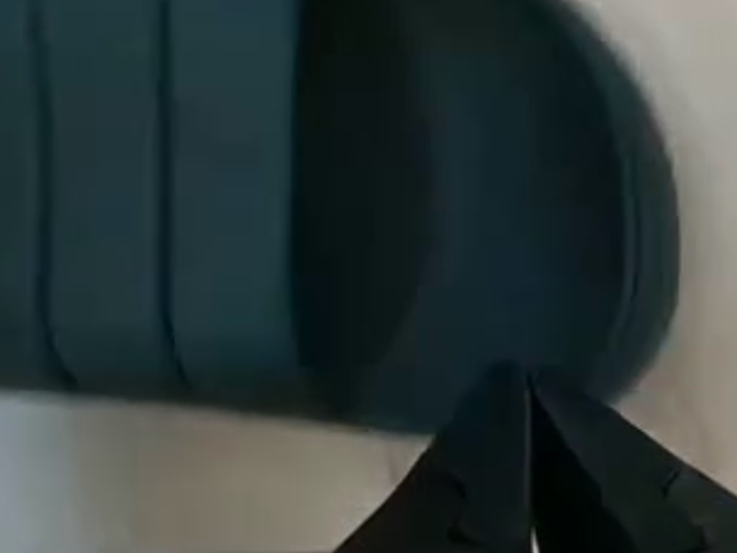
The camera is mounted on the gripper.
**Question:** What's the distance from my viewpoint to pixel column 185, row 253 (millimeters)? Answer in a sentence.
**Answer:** From the viewpoint of this photo, pixel column 185, row 253 is 157 millimeters away.

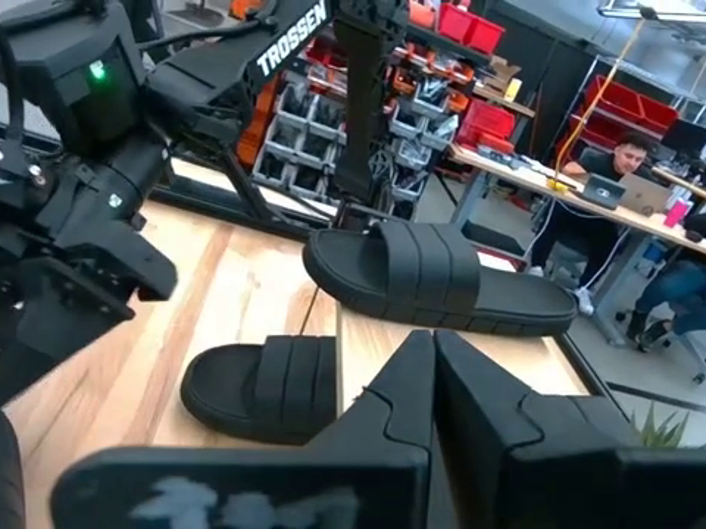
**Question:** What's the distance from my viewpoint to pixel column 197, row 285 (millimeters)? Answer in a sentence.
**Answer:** From the viewpoint of this photo, pixel column 197, row 285 is 567 millimeters away.

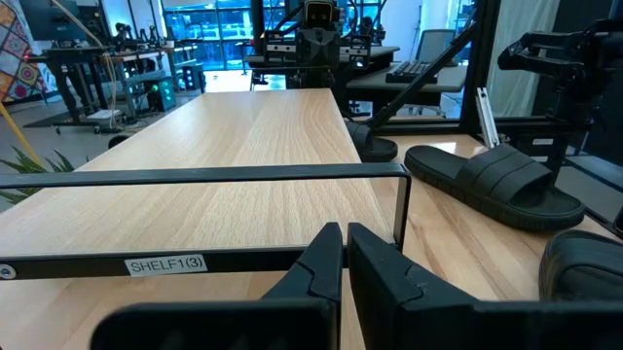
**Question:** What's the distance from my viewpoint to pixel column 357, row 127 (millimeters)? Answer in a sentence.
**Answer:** From the viewpoint of this photo, pixel column 357, row 127 is 612 millimeters away.

